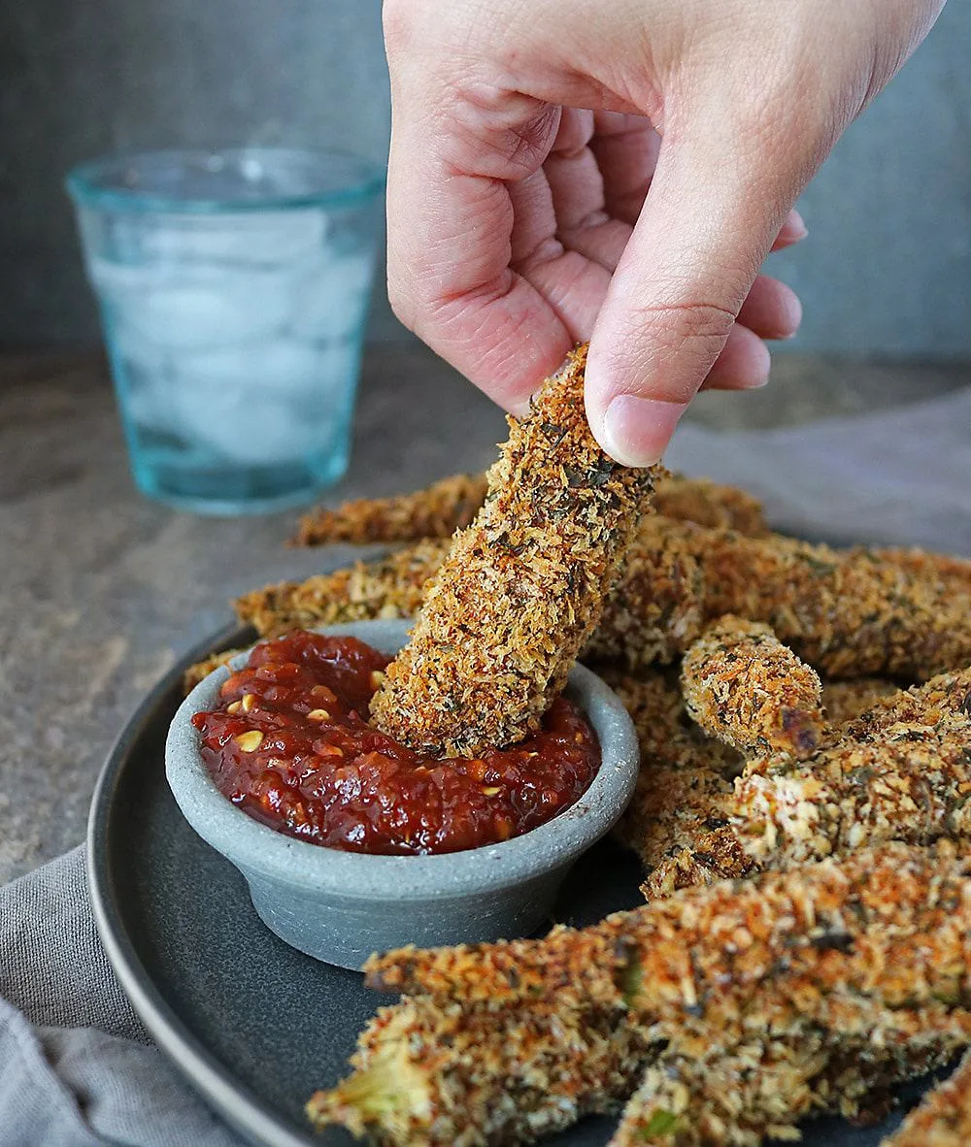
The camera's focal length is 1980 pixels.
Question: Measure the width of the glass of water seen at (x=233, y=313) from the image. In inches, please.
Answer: 2.7 in

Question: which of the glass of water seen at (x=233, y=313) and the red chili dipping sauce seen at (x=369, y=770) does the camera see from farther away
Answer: the glass of water

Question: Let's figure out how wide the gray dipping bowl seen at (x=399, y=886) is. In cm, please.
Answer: 6.5 cm

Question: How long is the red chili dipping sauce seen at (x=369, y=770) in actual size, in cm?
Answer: 6.5 cm

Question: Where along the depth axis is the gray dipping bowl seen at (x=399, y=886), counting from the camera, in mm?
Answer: 311 mm

